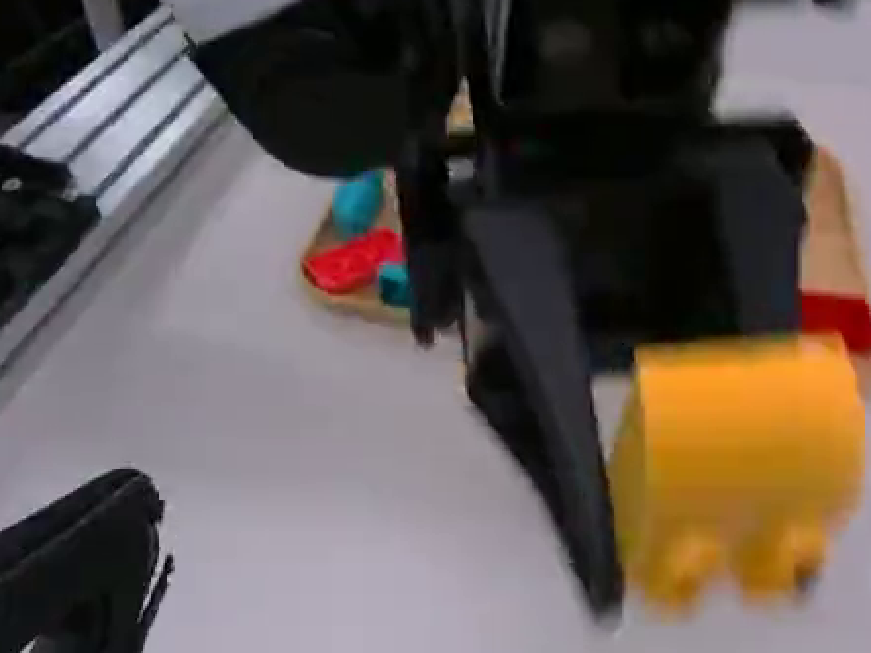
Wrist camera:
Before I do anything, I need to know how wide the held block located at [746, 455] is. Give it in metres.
0.041 metres
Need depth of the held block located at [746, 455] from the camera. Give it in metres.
Around 0.106 metres.
